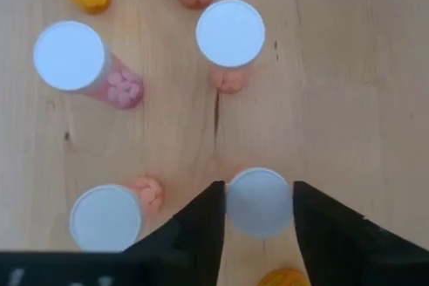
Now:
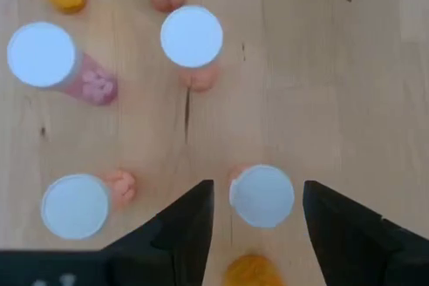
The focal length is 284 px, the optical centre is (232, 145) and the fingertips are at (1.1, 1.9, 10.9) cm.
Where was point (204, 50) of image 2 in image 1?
[245, 47]
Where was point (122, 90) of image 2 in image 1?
[148, 92]
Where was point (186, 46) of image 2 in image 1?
[225, 44]
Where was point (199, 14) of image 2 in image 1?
[239, 8]
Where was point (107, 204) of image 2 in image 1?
[140, 216]
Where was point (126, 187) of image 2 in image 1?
[153, 196]
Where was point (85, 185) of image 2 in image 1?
[117, 196]
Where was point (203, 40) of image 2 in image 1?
[243, 37]
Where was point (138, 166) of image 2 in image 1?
[164, 173]
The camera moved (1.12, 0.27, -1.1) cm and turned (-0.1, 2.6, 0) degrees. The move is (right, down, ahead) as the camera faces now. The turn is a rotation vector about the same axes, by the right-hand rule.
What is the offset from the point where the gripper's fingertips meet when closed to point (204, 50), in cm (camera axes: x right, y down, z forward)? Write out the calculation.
In image 1: (245, 47)
Lens distortion: small
Corrected for the turn = (245, 47) rotated by (0.1, -2.6, 0) degrees = (232, 47)
Shift in x = 232 − 204 = 28 px
Pixels from centre = 232 − 232 = 0 px
Depth = (focal length × move right − pixels from centre × move ahead) / shift = (284 × 1.12 − 0 × (-1.1)) / 28 = (318.08 − 0) / 28 = 318.08 / 28 = 11.4 cm
Right of the camera = (x − centre x) × depth / focal length = (204 − 232) × 11.4 / 284 = -1.1 cm
Down from the camera = (y − centre y) × depth / focal length = (50 − 145) × 11.4 / 284 = -3.8 cm
Offset = (right, down, depth) − fingertips = (-1.1, -3.8, 11.4) − (1.1, 1.9, 10.9) = (-2.2, -5.7, 0.5) cm
Between the fingers? no
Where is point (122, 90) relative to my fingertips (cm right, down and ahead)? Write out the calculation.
In image 1: (148, 92)
Lens distortion: small
Corrected for the turn = (148, 92) rotated by (0.1, -2.6, 0) degrees = (134, 91)
Shift in x = 134 − 122 = 12 px
Pixels from centre = 134 − 232 = -98 px
Depth = (focal length × move right − pixels from centre × move ahead) / shift = (284 × 1.12 − (-98) × (-1.1)) / 12 = (318.08 − 107.8) / 12 = 210.28 / 12 = 17.5 cm
Right of the camera = (x − centre x) × depth / focal length = (122 − 232) × 17.5 / 284 = -6.8 cm
Down from the camera = (y − centre y) × depth / focal length = (90 − 145) × 17.5 / 284 = -3.4 cm
Offset = (right, down, depth) − fingertips = (-6.8, -3.4, 17.5) − (1.1, 1.9, 10.9) = (-7.9, -5.3, 6.6) cm
Between the fingers? no
